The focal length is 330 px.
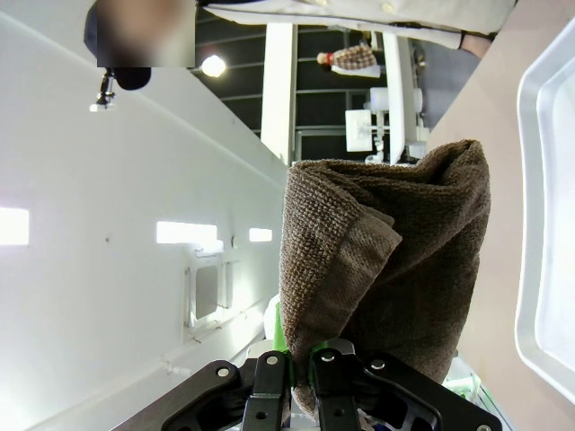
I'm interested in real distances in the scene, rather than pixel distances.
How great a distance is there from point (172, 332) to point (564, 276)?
2.80 metres

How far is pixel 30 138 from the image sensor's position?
1.30 meters

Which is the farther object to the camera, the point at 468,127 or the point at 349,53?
the point at 349,53

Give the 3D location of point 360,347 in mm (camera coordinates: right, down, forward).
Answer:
(29, 50, 123)

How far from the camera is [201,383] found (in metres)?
0.09

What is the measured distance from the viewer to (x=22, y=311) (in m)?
1.23

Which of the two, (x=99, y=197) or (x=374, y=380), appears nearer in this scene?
(x=374, y=380)

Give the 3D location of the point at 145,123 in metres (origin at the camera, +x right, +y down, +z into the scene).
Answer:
(-1.084, -0.757, 2.280)

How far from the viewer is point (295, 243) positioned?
10.7 cm

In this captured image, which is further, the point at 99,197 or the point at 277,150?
the point at 277,150

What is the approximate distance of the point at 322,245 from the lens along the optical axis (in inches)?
3.98

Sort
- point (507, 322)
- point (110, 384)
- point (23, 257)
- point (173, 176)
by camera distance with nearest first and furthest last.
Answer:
point (507, 322)
point (23, 257)
point (110, 384)
point (173, 176)

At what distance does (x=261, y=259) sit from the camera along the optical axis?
4689 millimetres

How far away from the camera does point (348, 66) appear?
4.76 m

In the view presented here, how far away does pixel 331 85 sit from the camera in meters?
5.34

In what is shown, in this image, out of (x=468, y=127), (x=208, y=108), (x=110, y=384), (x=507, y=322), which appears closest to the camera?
(x=507, y=322)

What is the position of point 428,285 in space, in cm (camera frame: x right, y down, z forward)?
(5.5, 2.5, 12.0)

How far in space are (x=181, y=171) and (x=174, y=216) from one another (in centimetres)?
42.2

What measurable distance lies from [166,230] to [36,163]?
4.328 feet

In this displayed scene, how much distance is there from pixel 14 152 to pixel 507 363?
1977mm

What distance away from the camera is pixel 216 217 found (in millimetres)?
3427

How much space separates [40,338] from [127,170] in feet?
4.21

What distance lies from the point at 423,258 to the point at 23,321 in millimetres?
1843
